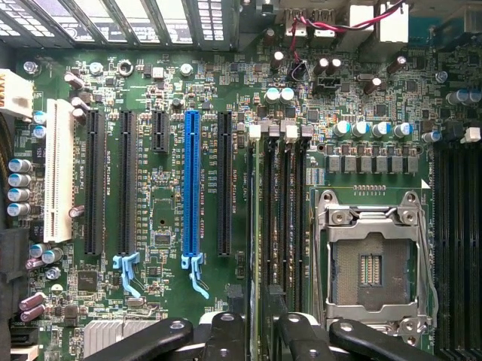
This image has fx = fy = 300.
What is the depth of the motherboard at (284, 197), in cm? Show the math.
Real size ≈ 27.0 cm
Endpoints: (19, 200), (433, 196)
Size in the image = sqrt((433 - 19)^2 + (200 - 196)^2) = 414 px
Distance from the camera = focal length * real size / size in the image = 300 * 27.0 / 414 = 19.6 cm
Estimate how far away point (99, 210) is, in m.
0.19
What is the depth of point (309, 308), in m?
0.19
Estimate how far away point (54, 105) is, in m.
0.18
